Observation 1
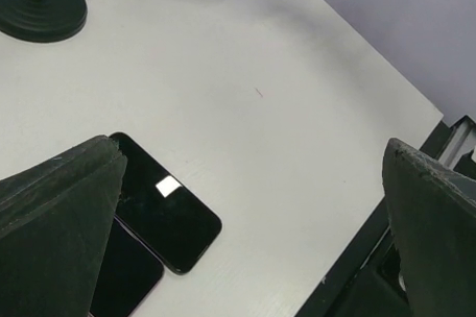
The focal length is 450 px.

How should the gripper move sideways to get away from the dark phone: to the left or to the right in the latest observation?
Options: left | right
right
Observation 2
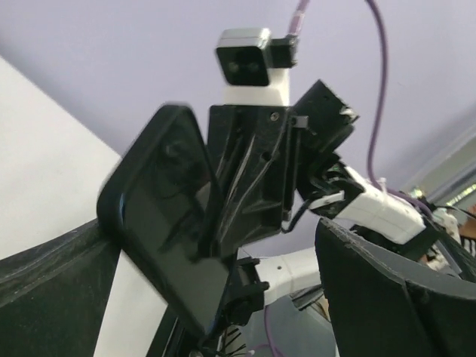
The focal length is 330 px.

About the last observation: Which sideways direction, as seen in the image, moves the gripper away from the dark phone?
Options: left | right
right
